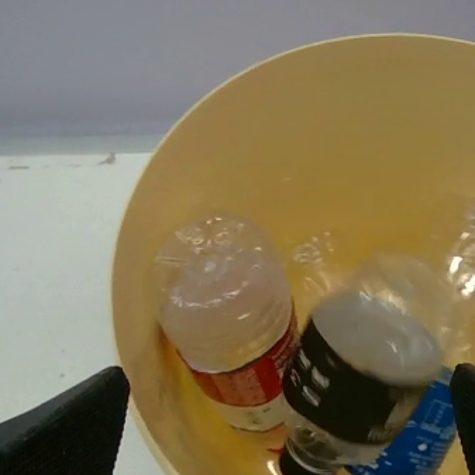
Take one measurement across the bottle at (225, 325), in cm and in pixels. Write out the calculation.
True size ~ 5.7 cm
Endpoints: (170, 340), (292, 308)
Size in the image = sqrt((292 - 170)**2 + (340 - 308)**2) = 126 px
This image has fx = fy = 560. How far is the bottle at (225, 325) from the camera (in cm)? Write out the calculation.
Depth = focal length * true size / size in the image = 560 * 5.7 / 126 = 25.3 cm
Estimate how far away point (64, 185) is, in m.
0.51
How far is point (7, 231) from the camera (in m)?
0.49
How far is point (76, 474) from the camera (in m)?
0.11
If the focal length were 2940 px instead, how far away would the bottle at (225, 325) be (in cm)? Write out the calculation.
Depth = focal length * true size / size in the image = 2940 * 5.7 / 126 = 133.0 cm
